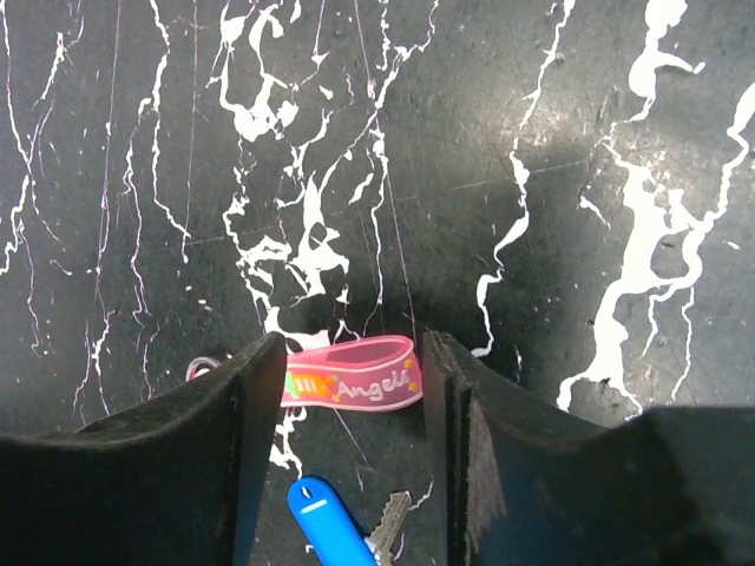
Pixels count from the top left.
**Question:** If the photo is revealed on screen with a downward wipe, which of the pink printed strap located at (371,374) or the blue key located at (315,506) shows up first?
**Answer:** The pink printed strap.

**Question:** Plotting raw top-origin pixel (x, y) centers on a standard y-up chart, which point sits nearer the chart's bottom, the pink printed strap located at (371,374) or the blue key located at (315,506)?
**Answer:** The pink printed strap.

